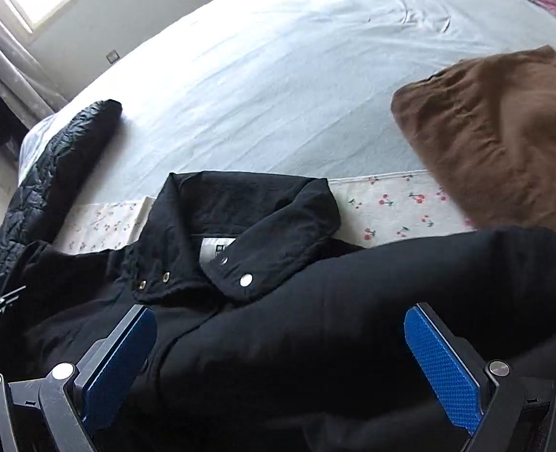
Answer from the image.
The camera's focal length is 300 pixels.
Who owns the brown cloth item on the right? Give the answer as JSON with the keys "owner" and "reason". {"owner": null, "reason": "I can't tell from the photo who owns the brown cloth item."}
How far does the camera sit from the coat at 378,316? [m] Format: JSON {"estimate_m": 0.153}
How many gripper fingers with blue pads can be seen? There are two gripper fingers with blue pads.
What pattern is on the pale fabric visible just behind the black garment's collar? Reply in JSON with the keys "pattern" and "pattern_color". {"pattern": "small flowers", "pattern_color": "red or pink"}
